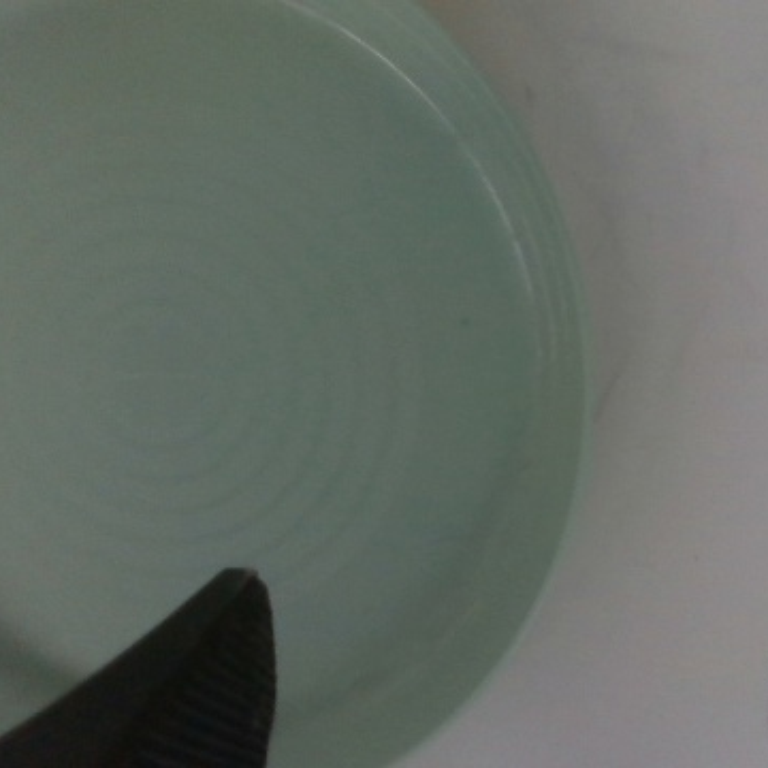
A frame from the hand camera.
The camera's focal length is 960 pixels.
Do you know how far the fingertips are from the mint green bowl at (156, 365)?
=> 114 millimetres.
